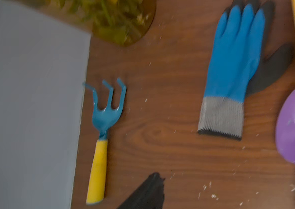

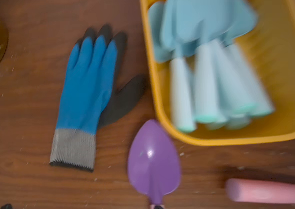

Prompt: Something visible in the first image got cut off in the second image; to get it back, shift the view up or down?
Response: down

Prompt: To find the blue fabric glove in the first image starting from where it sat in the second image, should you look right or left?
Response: right

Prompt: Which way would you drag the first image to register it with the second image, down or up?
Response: down

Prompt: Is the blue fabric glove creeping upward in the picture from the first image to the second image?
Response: no

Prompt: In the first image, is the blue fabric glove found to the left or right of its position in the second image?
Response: right

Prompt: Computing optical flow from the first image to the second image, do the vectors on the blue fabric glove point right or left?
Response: left

